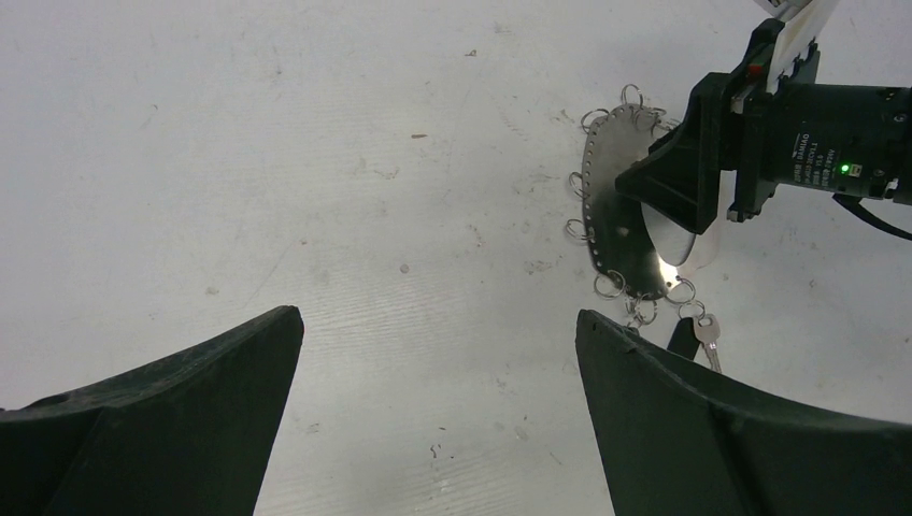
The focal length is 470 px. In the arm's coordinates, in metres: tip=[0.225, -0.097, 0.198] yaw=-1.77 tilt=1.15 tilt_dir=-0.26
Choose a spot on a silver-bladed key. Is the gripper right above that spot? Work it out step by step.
Silver-bladed key: pixel (708, 330)
Where the gripper would land: (413, 356)
Error right in the image ≈ 0.231 m
Error up in the image ≈ 0.024 m
Image right, in the arm's axes = (cos(yaw), sin(yaw)) = (cos(-1.77), sin(-1.77)) = (-0.198, -0.980)
Image up, in the arm's axes = (-sin(yaw), cos(yaw)) = (0.980, -0.198)
Move = error right × image right + error up × image up = 0.231 × (-0.198, -0.980) + 0.024 × (0.980, -0.198) = (-0.022, -0.231) m
New position = tip + move = (0.225, -0.097) + (-0.022, -0.231) = (0.203, -0.328) m
Distance to move = √((-0.022)² + (-0.231)²) = 0.232 m
Lined up (within 0.02 m)? 0.232 ≥ 0.02, so no
